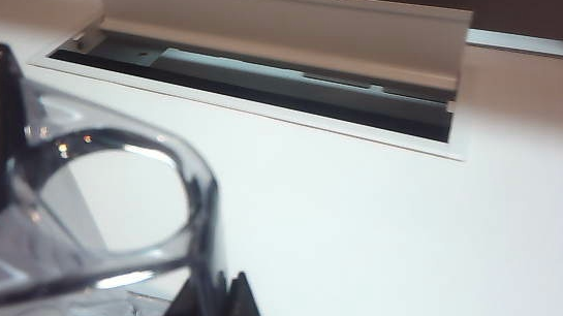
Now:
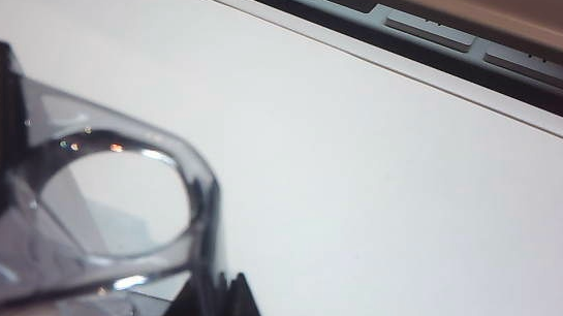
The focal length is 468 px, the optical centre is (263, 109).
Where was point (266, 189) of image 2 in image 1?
[222, 230]
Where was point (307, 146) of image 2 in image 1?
[247, 193]
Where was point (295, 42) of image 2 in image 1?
[229, 116]
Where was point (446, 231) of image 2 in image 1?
[346, 232]
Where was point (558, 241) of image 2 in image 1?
[418, 223]
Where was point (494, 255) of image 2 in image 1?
[378, 241]
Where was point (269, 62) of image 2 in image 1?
[211, 135]
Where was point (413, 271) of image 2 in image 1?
[326, 263]
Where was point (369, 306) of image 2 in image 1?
[300, 292]
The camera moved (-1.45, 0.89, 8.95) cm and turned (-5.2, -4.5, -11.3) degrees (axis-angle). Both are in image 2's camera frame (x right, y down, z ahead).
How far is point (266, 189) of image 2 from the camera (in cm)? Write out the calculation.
Same point in image 1: (222, 230)
Lens distortion: small
Without the rotation = (222, 230) rotated by (5.2, 4.5, 11.3) degrees = (241, 179)
Disparity in x = 241 - 266 = -25 px
Pixels from centre = 241 - 263 = -22 px
Depth = (focal length * move right - pixels from centre * move ahead) / disparity = (468 * (-1.45) - (-22) * 8.95) / (-25) = (-678.6 - (-196.9)) / (-25) = -481.7 / (-25) = 19.3 cm
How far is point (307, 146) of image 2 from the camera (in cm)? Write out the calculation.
Same point in image 1: (247, 193)
Lens distortion: small
Without the rotation = (247, 193) rotated by (5.2, 4.5, 11.3) degrees = (272, 149)
Disparity in x = 272 - 307 = -35 px
Pixels from centre = 272 - 263 = 9 px
Depth = (focal length * move right - pixels from centre * move ahead) / disparity = (468 * (-1.45) - 9 * 8.95) / (-35) = (-678.6 - 80.55) / (-35) = -759.15 / (-35) = 21.7 cm
